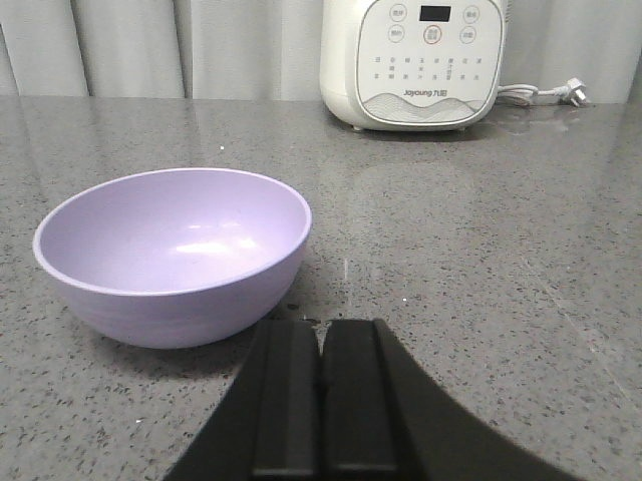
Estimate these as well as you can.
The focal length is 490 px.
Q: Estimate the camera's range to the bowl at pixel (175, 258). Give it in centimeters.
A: 30.4 centimeters.
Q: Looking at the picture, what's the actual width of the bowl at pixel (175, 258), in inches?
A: 4.4 inches.
